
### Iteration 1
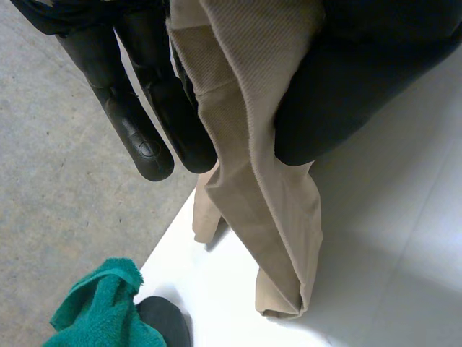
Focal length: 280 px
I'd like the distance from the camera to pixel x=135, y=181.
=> 63.8 cm
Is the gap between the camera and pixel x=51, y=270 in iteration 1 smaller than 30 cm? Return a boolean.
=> False
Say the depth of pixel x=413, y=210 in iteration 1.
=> 20.2 cm

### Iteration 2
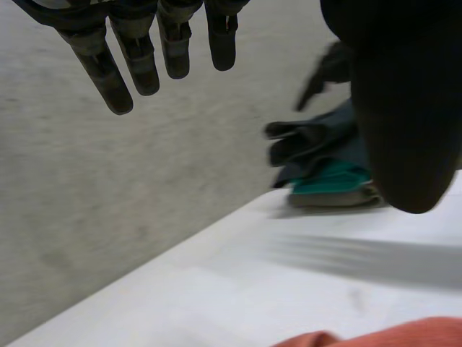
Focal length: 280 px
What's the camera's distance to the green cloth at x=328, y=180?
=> 52.6 cm
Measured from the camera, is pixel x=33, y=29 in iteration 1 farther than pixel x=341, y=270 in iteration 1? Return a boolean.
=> True
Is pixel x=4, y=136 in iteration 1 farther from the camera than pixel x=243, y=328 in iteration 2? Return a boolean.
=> True
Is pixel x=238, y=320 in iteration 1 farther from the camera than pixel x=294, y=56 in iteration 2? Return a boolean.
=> False
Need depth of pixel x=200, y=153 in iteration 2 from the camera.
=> 80.4 cm
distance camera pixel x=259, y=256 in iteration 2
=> 48.1 cm
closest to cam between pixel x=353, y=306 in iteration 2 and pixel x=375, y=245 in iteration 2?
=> Pixel x=353, y=306 in iteration 2
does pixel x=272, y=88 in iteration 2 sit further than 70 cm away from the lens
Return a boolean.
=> True
